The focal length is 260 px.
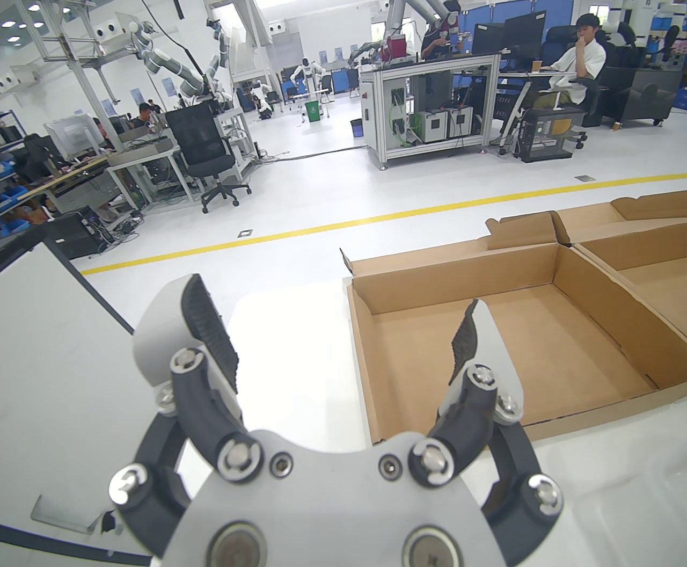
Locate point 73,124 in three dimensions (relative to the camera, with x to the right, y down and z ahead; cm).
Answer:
(-316.6, -196.9, 280.7)

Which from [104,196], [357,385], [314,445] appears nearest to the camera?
[314,445]

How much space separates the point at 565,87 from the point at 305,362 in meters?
3.60

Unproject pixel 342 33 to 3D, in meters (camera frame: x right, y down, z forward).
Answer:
(0.135, -4.844, 4.623)

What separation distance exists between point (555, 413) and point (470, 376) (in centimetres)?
27.3

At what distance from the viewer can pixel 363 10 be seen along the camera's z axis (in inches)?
166.57

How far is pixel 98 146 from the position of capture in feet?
9.92

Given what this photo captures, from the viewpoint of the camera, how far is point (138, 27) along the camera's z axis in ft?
7.72

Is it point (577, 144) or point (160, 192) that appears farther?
point (160, 192)

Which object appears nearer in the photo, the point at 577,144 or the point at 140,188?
the point at 577,144

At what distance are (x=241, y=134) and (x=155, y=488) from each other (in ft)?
14.33

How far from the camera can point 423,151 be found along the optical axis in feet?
8.88

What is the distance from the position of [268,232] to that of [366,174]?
132.4cm

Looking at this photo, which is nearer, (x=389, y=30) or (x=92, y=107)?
(x=389, y=30)

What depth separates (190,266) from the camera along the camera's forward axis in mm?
2024

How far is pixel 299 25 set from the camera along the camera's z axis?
15.413 ft

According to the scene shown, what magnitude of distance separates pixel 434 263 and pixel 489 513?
1.132 feet

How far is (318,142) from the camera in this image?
13.328 ft

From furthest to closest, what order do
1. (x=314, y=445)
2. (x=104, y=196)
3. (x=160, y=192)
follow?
(x=160, y=192) → (x=104, y=196) → (x=314, y=445)

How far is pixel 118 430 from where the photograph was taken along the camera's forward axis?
446 millimetres

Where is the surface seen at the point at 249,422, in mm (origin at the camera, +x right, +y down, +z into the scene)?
(-107, 170, 316)

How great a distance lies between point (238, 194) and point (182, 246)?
1104mm

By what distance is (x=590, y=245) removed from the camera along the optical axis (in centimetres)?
35.4
